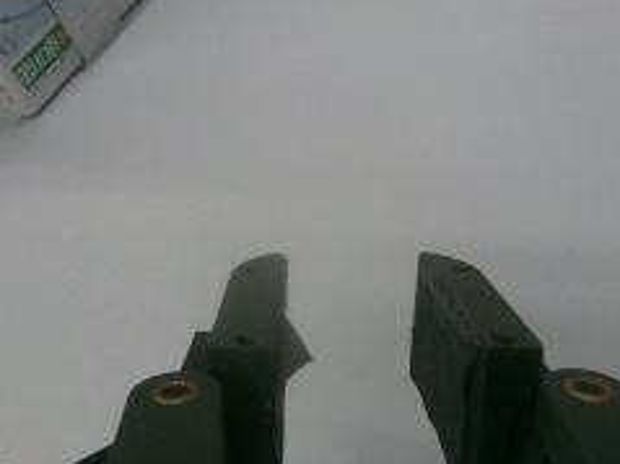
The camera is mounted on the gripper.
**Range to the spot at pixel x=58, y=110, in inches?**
12 in.

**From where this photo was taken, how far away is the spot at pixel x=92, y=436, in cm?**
16 cm.

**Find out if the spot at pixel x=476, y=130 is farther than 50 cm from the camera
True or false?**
False.

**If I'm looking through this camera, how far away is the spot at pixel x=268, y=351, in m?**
0.07 m.

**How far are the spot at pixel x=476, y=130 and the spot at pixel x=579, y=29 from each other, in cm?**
7 cm.

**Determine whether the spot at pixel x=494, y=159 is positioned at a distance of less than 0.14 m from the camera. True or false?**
False.

